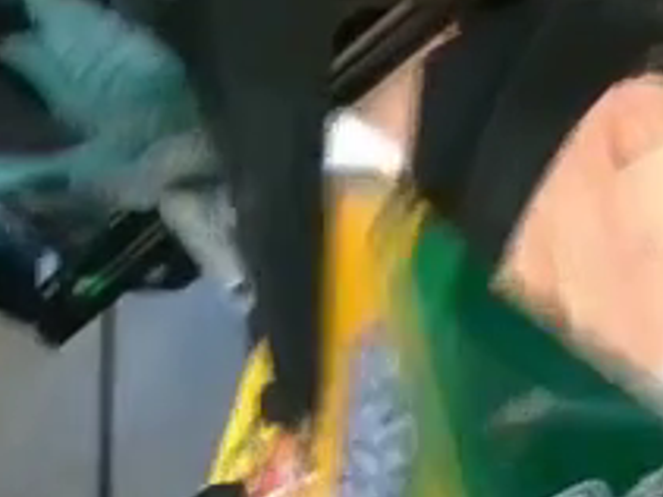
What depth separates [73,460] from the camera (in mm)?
2684

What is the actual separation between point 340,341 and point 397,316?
19 mm

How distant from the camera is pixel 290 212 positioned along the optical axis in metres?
0.156

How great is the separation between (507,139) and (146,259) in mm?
723

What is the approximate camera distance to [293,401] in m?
0.161

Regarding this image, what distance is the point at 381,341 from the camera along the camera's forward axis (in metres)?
0.142

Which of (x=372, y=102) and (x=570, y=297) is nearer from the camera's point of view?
(x=570, y=297)

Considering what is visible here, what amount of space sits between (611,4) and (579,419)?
0.252ft

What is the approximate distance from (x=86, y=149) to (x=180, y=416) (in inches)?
73.22

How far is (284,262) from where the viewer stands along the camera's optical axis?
0.157 meters

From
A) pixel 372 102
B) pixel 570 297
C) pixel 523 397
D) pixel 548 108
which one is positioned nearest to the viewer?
pixel 523 397

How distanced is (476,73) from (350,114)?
57.4 centimetres

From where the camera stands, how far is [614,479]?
10.7 centimetres

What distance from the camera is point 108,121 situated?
1.925 feet

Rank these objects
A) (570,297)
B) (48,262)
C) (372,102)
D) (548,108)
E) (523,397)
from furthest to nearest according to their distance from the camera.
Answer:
(48,262) > (372,102) > (570,297) > (548,108) > (523,397)

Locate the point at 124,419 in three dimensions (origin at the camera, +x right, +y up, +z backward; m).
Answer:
(-0.525, -0.438, -2.584)

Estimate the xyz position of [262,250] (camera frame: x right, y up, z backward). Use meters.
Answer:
(-0.010, -0.001, -0.158)

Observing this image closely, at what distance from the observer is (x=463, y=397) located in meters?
0.118

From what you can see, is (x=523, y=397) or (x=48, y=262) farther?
(x=48, y=262)

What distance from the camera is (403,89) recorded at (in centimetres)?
69.8

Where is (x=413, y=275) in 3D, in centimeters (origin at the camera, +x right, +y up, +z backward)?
(1.1, -0.4, -13.7)

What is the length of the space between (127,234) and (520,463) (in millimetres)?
795
